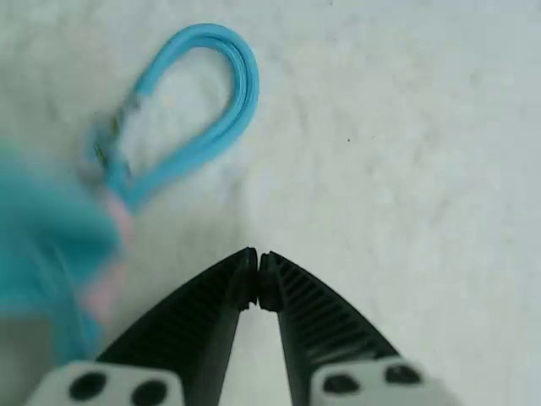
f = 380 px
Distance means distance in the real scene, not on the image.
1. how far apart the spot at pixel column 532, row 201 and the spot at pixel column 396, row 233
Reply in plain English.
Estimated: 2.8 inches.
2. What is the distance between the camera and the spot at pixel column 94, row 151? Reply in plain English.
It's roughly 7.0 inches from the lens.
3. Depth estimate for the spot at pixel column 64, row 290, please. Reply in plain English.
Approximately 5.9 inches.
4. What's the depth of the spot at pixel column 532, row 201 in this frame? Reply in plain English.
Roughly 7.4 inches.
5. distance camera the spot at pixel column 92, row 328
Reply in plain English.
It's about 6.1 inches away.
